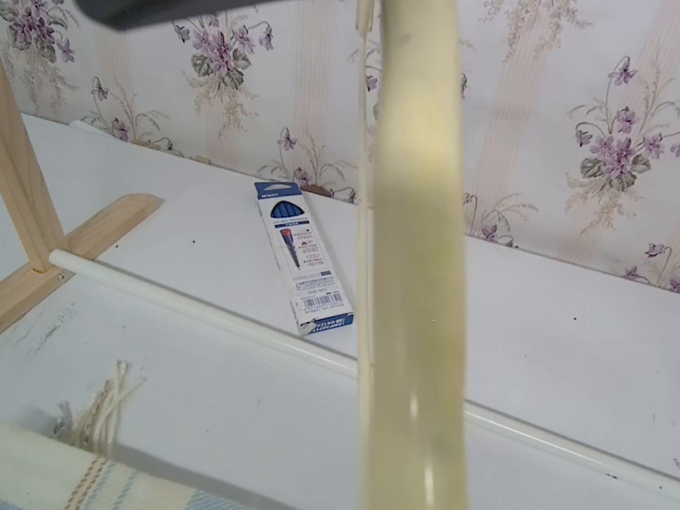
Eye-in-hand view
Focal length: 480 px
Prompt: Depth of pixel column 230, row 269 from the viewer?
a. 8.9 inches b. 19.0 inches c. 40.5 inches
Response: b

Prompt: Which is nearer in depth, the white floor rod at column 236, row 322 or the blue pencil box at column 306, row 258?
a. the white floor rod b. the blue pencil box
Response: a

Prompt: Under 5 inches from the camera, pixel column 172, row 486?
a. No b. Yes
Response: a

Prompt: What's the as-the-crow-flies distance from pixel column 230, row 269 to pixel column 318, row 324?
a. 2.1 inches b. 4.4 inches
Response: b

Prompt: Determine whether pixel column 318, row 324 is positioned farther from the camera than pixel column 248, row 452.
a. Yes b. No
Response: a

